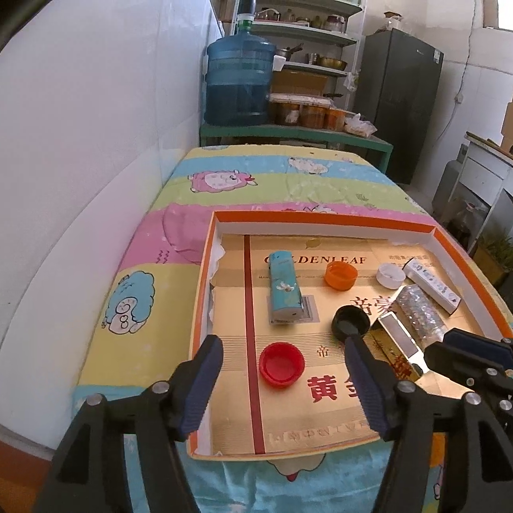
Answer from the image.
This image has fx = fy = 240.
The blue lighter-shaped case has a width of 0.9 inches.
